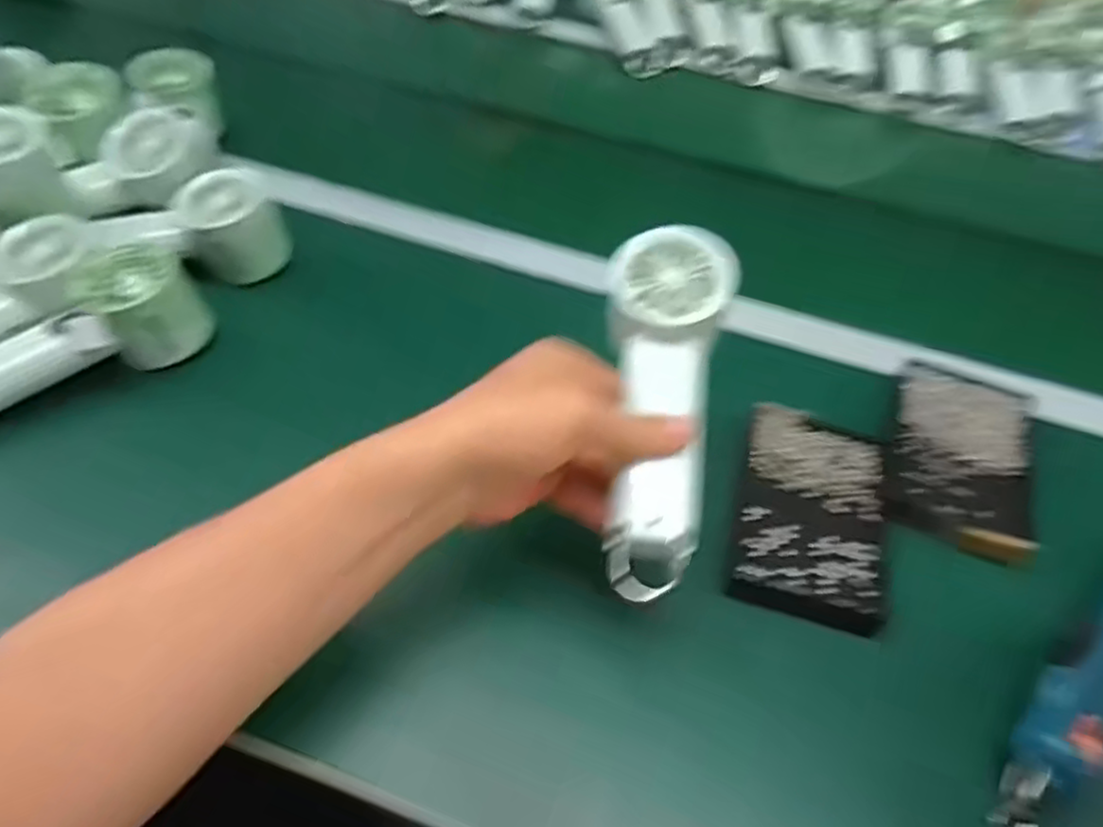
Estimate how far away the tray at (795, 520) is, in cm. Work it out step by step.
Endpoints: (805, 412), (805, 619)
Real span: about 13.1 cm
Span in the image = 619 - 412 = 207 px
Focal length: about 720 px
Depth = focal length * real span / span in the image = 720 * 13.1 / 207 = 45.6 cm
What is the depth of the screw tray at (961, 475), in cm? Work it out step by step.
Endpoints: (961, 374), (961, 549)
Real span: about 11.8 cm
Span in the image = 549 - 374 = 175 px
Depth = focal length * real span / span in the image = 720 * 11.8 / 175 = 48.5 cm
